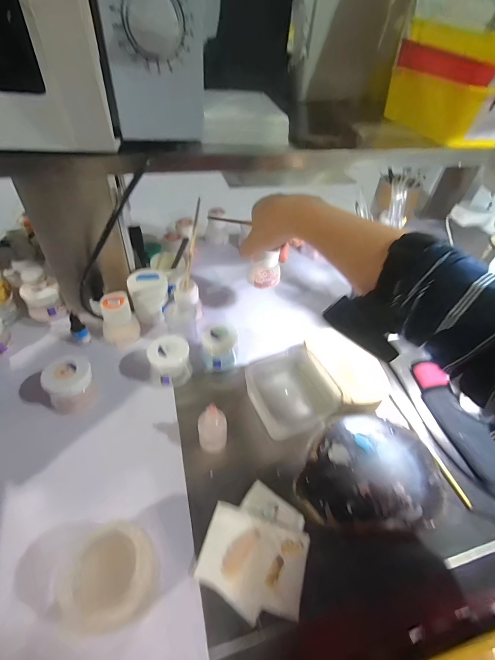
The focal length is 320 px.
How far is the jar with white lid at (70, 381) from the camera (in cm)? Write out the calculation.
Opposite edges: (67, 356), (67, 413)
Physical size ≈ 6.6 cm
Size in pixels = 413 - 356 = 57 px
Depth = focal length * physical size / size in pixels = 320 * 6.6 / 57 = 37.1 cm
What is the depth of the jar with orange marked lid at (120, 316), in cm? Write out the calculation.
Opposite edges: (120, 291), (120, 348)
Physical size ≈ 8.0 cm
Size in pixels = 348 - 291 = 57 px
Depth = focal length * physical size / size in pixels = 320 * 8.0 / 57 = 44.9 cm
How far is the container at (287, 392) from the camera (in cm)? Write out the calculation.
Opposite edges: (273, 354), (311, 430)
Physical size ≈ 10.4 cm
Size in pixels = sqrt((311 - 273)^2 + (430 - 354)^2) = 85 px
Depth = focal length * physical size / size in pixels = 320 * 10.4 / 85 = 39.2 cm
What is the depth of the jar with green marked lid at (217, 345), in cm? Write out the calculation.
Opposite edges: (219, 324), (219, 371)
Physical size ≈ 6.2 cm
Size in pixels = 371 - 324 = 47 px
Depth = focal length * physical size / size in pixels = 320 * 6.2 / 47 = 42.2 cm
